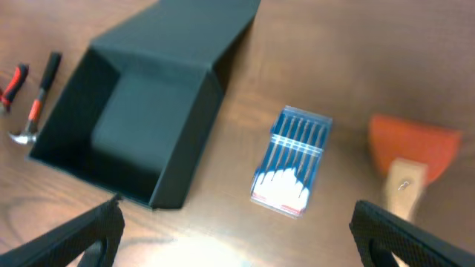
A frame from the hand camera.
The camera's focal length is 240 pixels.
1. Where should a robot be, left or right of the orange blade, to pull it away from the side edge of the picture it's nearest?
Left.
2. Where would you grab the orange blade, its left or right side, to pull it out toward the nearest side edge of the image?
Right.
